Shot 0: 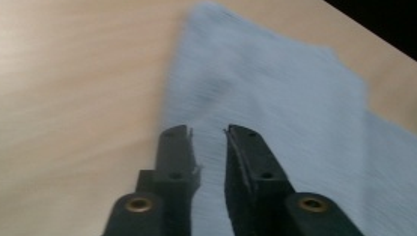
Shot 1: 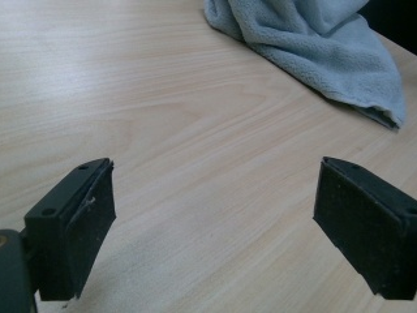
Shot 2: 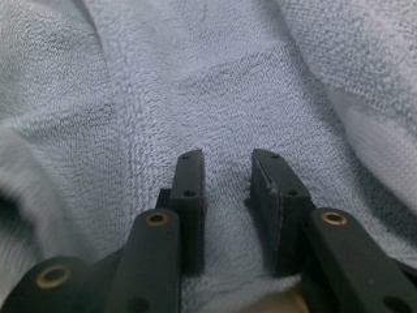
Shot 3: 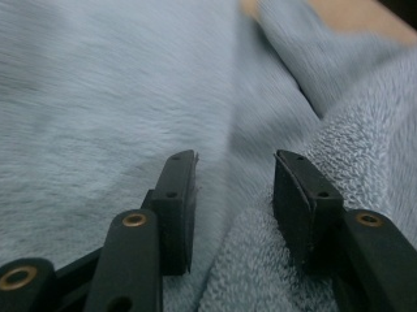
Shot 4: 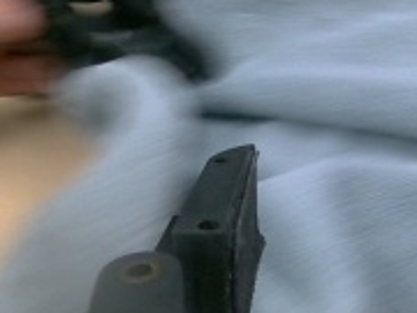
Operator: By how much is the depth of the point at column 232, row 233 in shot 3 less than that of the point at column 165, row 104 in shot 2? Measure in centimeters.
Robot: 4.3 centimetres
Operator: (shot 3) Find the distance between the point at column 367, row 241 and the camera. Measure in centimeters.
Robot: 6.1 centimetres
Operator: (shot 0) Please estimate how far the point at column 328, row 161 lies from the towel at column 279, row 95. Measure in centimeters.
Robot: 7.8 centimetres
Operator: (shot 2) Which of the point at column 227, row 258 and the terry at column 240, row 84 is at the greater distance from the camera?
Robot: the terry at column 240, row 84
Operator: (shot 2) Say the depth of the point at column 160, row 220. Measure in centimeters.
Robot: 7.2 centimetres
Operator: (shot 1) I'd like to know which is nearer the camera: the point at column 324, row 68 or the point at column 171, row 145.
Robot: the point at column 171, row 145
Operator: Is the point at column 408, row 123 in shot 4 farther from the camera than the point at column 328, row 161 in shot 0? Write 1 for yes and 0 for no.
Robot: 0
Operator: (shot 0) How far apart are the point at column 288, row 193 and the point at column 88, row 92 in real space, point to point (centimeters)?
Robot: 18.4 centimetres
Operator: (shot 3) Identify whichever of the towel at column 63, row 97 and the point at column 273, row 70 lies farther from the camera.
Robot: the point at column 273, row 70
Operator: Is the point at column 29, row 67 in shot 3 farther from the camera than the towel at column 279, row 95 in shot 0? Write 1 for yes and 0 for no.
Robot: 0
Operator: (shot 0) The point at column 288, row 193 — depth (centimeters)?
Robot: 7.8 centimetres
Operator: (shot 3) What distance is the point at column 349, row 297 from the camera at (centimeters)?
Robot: 6.5 centimetres
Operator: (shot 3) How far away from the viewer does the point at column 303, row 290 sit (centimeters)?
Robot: 7.9 centimetres
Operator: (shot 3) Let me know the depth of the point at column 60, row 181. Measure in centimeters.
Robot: 9.2 centimetres
